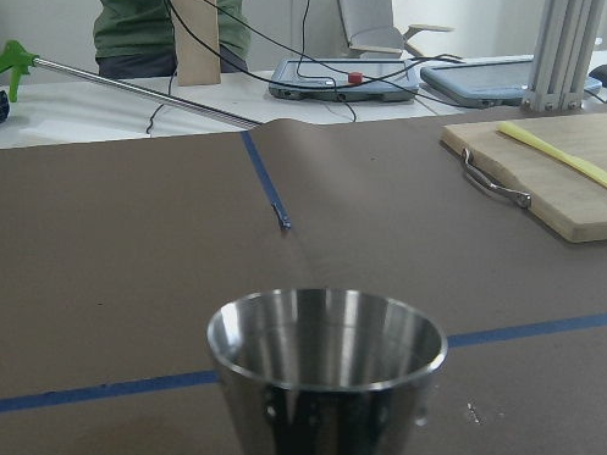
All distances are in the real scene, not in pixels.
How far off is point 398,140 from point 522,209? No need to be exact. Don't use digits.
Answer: One hundred eighty-three millimetres
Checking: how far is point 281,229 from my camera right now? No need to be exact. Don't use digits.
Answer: Four hundred sixty-four millimetres
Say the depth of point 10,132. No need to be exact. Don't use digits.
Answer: Nine hundred forty-three millimetres
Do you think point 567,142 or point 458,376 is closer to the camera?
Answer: Point 458,376
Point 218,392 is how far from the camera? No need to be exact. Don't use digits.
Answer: Three hundred eight millimetres
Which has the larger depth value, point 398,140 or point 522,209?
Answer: Point 398,140
